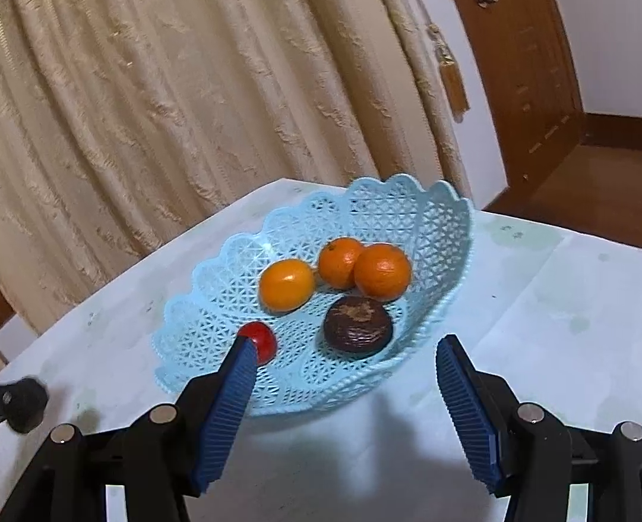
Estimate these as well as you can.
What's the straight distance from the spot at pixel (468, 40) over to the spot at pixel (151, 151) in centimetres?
125.1
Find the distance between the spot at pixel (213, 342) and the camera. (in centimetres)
26.3
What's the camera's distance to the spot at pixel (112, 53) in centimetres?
60.0
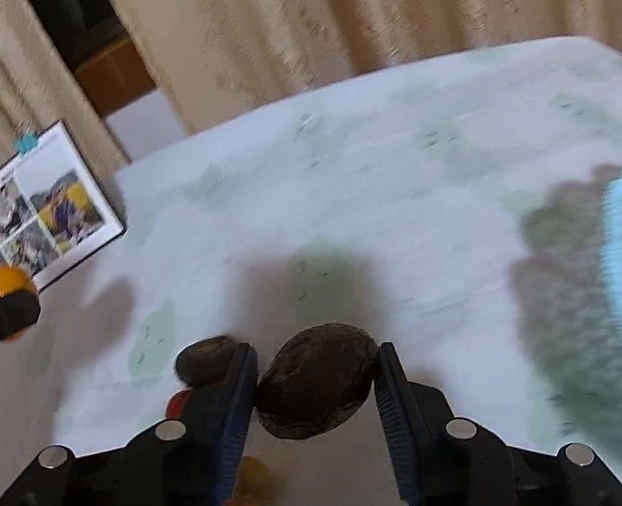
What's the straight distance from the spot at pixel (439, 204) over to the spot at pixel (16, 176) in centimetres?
42.9
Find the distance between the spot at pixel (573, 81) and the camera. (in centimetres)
31.7
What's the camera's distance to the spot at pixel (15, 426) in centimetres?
25.3
